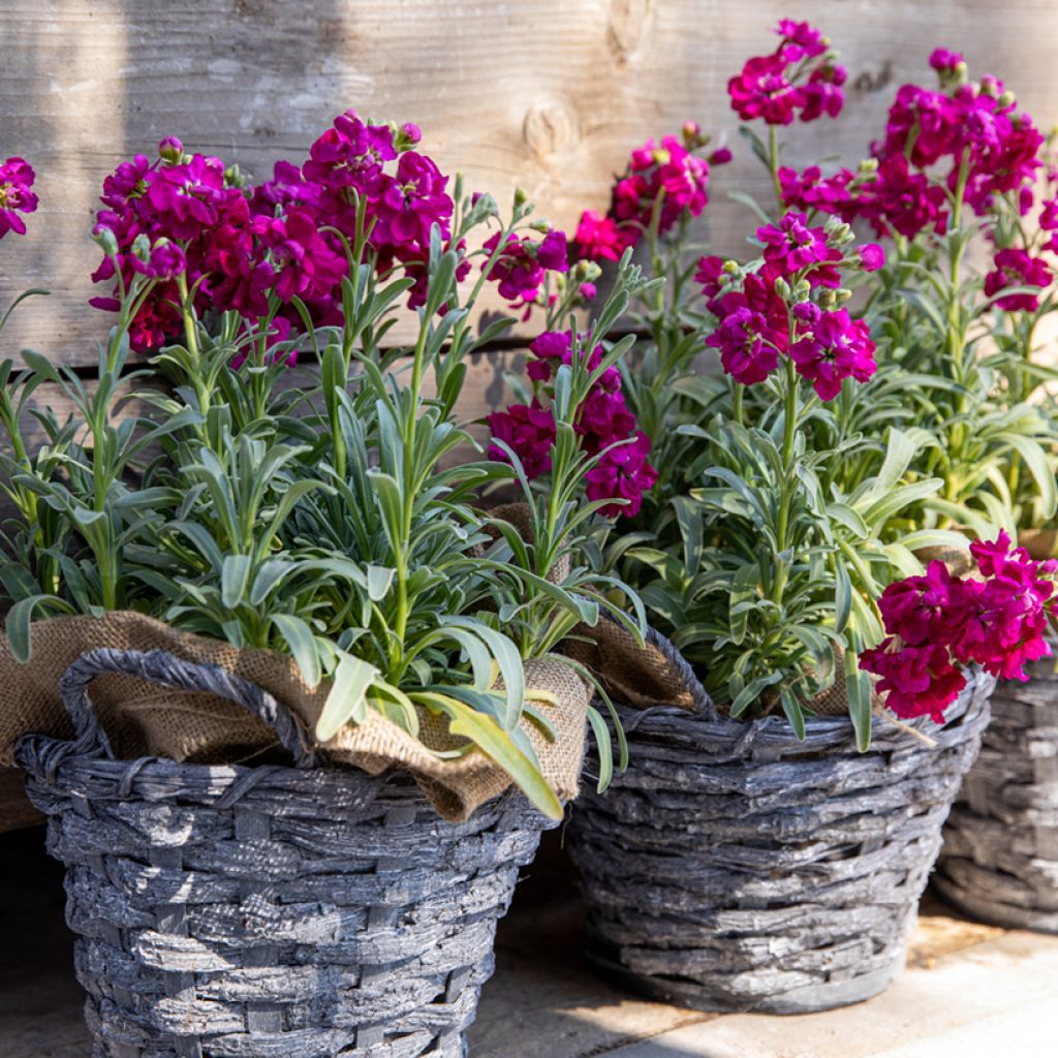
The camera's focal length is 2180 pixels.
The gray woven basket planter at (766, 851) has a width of 230 millimeters.
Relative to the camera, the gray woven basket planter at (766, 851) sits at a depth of 1193 millimeters.
